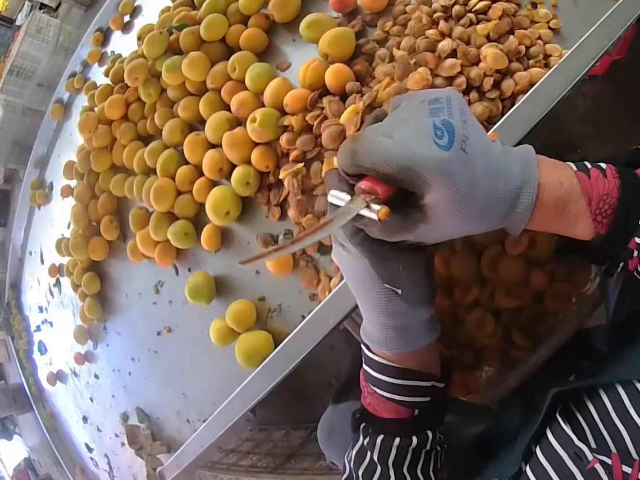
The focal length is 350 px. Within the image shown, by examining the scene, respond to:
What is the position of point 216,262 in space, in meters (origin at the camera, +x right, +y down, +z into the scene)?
(-0.151, 0.032, 0.485)

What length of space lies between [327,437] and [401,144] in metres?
0.322

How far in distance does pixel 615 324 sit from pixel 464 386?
27.4cm

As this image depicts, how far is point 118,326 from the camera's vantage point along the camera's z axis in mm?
625

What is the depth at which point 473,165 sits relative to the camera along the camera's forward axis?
0.584ft

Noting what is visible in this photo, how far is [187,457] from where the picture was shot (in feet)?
1.544

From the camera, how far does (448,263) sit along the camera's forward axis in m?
0.490

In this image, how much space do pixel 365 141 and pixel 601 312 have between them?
17.50 inches

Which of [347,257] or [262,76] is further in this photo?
[262,76]

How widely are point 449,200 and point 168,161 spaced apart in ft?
1.432

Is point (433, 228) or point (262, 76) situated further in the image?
point (262, 76)

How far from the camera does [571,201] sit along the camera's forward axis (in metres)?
0.184

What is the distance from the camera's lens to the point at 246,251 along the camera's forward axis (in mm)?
458

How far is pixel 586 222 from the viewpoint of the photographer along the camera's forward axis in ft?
0.605

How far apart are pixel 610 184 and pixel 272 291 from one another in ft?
1.257

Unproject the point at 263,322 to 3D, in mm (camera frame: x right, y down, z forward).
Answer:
(-78, 107, 444)

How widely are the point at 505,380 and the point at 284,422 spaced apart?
0.697 meters

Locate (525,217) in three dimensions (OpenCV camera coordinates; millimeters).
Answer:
(135, -15, 200)

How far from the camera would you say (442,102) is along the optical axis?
185 millimetres

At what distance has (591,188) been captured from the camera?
178 millimetres
